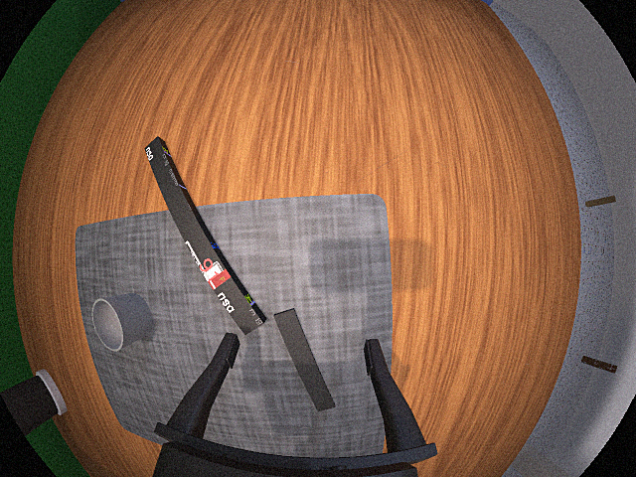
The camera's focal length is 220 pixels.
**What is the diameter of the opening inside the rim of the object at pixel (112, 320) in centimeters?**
3.7

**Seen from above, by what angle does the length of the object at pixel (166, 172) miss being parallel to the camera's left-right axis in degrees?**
55

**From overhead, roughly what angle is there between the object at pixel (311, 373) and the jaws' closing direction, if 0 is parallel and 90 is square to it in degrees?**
70

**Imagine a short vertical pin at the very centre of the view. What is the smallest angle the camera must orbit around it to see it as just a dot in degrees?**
4

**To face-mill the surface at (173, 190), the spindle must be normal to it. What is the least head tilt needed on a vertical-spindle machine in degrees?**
0

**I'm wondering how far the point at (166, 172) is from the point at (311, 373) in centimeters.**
17.9

